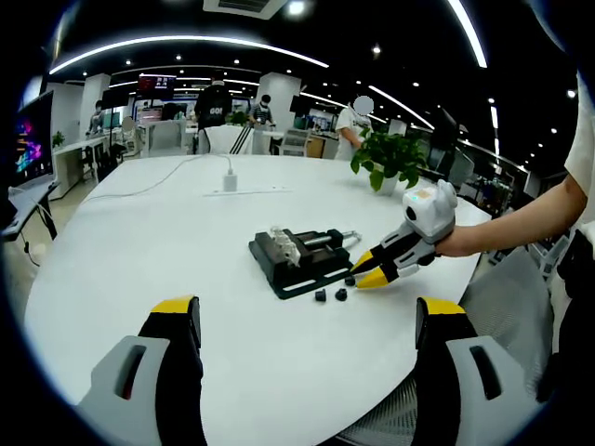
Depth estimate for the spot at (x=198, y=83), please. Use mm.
Maybe 4182 mm.

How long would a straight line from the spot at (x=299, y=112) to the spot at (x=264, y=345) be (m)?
I get 4.526 m.

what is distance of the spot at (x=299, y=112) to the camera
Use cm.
Around 397.2 cm.

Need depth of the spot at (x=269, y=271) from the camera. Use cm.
Roughly 27.2 cm.

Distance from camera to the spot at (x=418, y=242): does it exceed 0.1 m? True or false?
True.

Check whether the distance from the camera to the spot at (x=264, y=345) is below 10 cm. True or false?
False.

